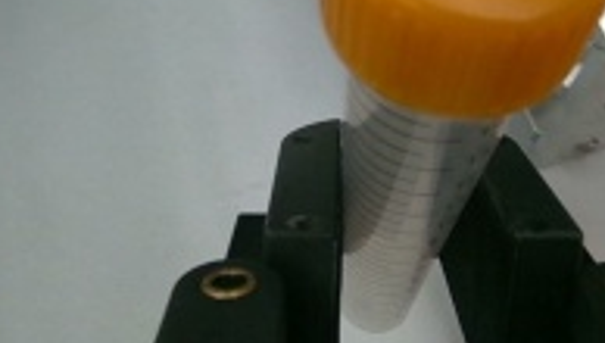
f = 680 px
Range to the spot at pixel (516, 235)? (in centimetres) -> Around 7.1 cm.
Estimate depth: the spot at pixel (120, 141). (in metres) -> Around 0.239 m.
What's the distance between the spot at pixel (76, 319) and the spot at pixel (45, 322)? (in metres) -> Around 0.010 m.
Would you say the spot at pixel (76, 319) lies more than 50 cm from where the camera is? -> No.
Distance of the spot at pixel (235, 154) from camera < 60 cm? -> Yes.
